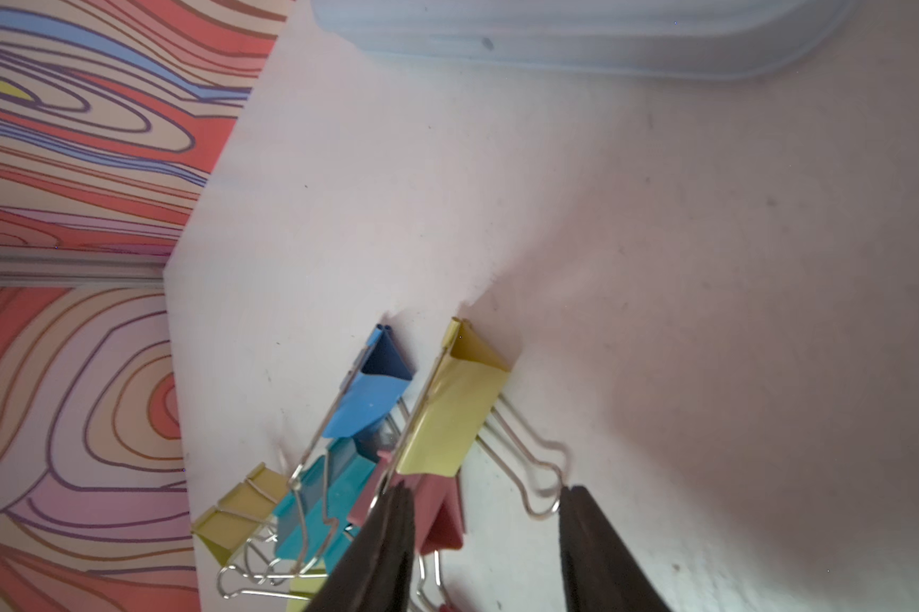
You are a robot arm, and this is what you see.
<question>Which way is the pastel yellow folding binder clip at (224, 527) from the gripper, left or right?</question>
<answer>Left.</answer>
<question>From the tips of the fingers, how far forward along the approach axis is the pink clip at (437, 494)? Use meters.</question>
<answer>0.04 meters.</answer>
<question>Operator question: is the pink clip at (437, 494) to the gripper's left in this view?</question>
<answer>Yes.</answer>
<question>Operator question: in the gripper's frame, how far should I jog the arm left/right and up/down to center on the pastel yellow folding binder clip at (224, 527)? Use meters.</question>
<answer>Left 0.17 meters, down 0.12 meters.</answer>
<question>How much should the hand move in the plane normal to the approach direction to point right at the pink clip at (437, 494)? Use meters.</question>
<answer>Left 0.02 meters, down 0.04 meters.</answer>
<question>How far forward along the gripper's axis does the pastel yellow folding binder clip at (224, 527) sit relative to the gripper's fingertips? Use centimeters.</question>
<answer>8 centimeters.</answer>
